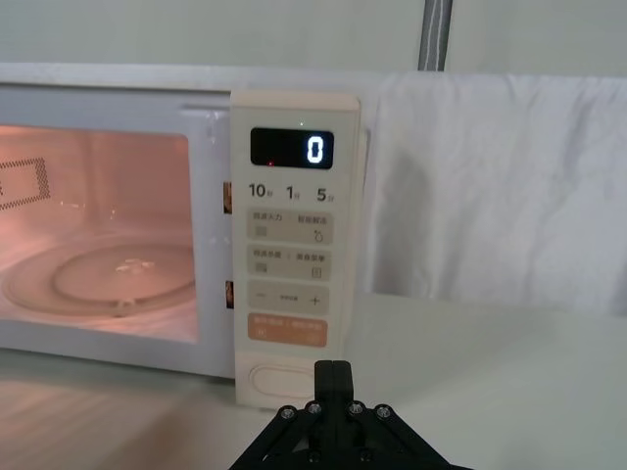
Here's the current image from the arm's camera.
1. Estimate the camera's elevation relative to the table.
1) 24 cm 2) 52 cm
1)
